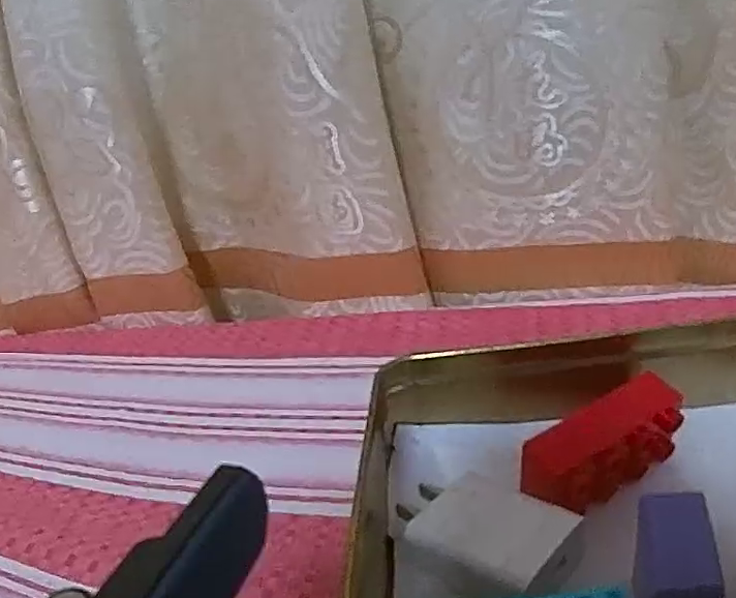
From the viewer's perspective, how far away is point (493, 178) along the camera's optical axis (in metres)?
0.353

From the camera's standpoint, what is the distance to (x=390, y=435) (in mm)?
243

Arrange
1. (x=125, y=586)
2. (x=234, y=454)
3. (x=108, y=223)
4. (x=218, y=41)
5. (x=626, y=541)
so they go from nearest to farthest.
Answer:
1. (x=125, y=586)
2. (x=626, y=541)
3. (x=234, y=454)
4. (x=218, y=41)
5. (x=108, y=223)

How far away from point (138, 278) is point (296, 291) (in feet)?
0.367

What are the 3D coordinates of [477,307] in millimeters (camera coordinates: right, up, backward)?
(66, -5, -378)

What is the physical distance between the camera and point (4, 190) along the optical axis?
39.8 cm

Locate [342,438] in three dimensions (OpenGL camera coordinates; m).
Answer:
(-0.013, -0.064, -0.288)

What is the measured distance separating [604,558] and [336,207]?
24.9 centimetres

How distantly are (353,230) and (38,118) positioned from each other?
0.726ft

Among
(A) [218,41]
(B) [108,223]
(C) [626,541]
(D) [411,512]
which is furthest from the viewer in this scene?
(B) [108,223]

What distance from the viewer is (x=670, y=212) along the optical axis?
1.126ft

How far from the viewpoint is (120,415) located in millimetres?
336

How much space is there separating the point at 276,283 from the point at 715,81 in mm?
303

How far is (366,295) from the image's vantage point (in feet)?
1.300

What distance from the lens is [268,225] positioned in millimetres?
397

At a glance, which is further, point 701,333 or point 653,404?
point 701,333

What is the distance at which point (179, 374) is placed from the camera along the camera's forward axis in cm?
36.9

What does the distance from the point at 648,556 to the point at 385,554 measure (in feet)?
0.291

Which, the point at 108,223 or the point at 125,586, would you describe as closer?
the point at 125,586

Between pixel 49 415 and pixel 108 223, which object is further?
pixel 108 223

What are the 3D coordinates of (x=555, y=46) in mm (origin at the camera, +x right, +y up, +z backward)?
(94, 134, -304)

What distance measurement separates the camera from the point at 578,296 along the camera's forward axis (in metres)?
0.372

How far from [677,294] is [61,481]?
0.366 meters
